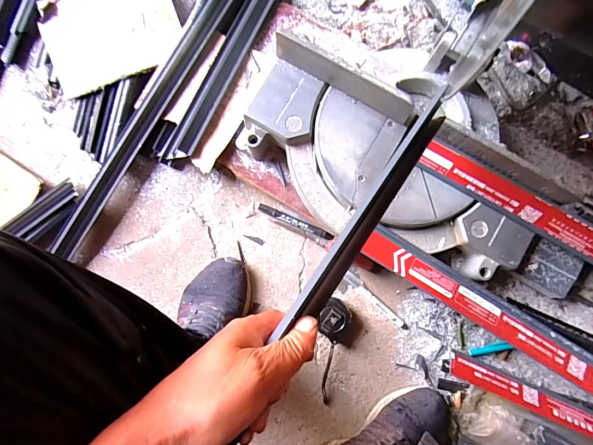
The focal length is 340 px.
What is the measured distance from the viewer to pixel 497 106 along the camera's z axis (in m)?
0.616

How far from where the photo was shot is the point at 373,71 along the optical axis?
538mm

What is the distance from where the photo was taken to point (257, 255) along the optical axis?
0.620 metres

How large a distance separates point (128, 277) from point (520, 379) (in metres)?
0.716

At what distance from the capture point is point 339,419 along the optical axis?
59.9 centimetres

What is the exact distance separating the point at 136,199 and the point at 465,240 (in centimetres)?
56.4

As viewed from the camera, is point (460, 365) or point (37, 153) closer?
point (460, 365)

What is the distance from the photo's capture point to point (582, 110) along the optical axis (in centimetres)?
61.6

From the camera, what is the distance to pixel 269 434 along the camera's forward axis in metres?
0.597

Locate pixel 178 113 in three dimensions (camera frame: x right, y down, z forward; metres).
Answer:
(-0.207, -0.192, 0.604)

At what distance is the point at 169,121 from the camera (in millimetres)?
606

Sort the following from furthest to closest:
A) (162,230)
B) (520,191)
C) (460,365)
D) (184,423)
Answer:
(162,230), (460,365), (520,191), (184,423)

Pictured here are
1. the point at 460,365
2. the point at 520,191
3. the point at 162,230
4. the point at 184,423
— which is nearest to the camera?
the point at 184,423

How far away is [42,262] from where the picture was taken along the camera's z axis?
21.5 cm

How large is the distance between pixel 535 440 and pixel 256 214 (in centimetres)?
61.5

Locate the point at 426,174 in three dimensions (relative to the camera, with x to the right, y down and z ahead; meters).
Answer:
(0.197, -0.073, 0.522)

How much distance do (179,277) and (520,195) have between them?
22.16 inches

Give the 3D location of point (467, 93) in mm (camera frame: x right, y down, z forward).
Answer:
(264, -199, 530)

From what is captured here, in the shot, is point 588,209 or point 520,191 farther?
point 588,209

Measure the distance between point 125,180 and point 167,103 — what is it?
6.28 inches

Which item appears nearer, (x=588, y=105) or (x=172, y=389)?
(x=172, y=389)

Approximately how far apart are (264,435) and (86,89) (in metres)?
0.688

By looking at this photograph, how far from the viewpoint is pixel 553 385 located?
60.1 cm
